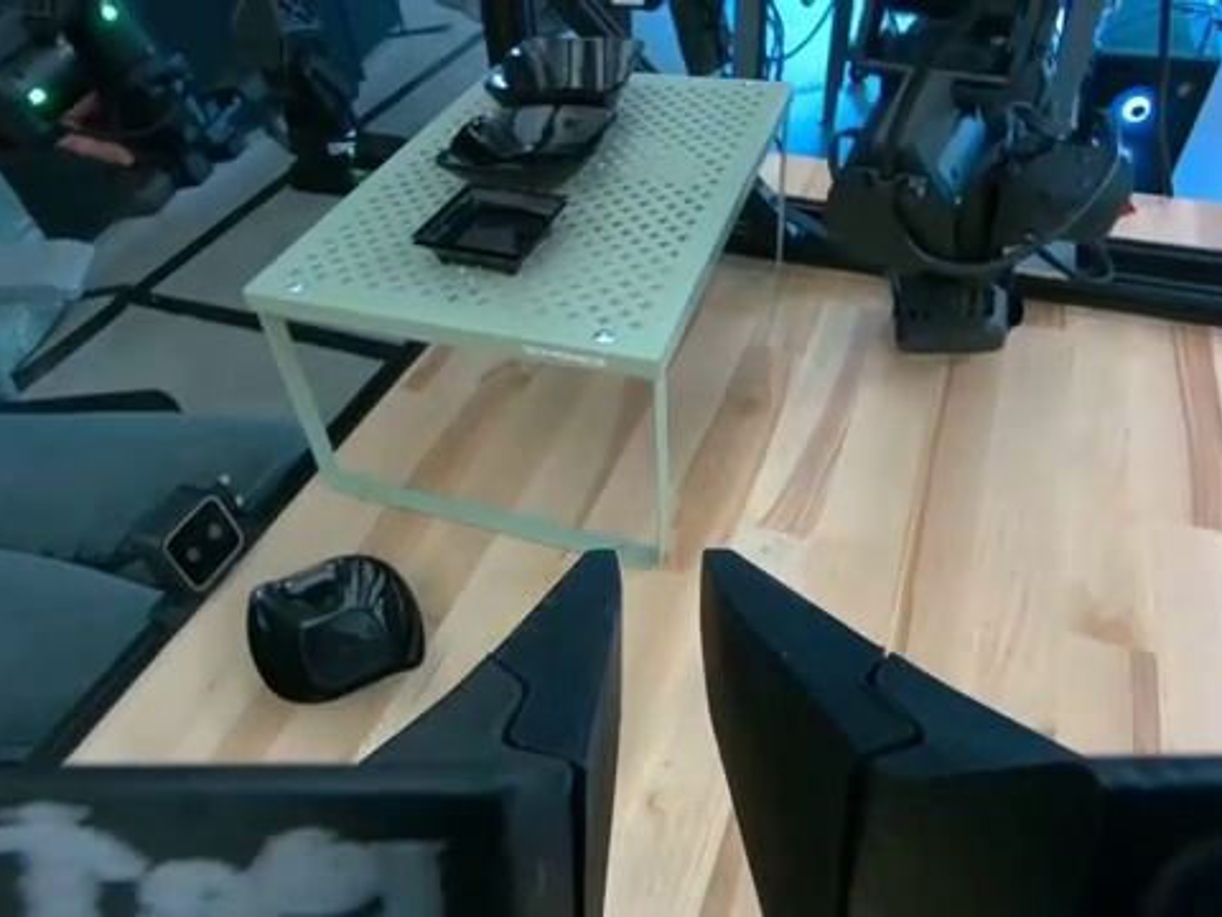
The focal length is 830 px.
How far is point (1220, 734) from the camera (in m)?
0.377
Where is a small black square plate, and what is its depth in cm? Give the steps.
Location: (487, 227)
Edges: (428, 219), (547, 236)
Size in the image = √((547 - 428)² + (236 - 219)²) = 120 px
Real size ≈ 6.4 cm
Distance = focal length × real size / size in the image = 830 × 6.4 / 120 = 44.3 cm
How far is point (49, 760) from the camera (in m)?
0.413
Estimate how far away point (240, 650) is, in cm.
45.3
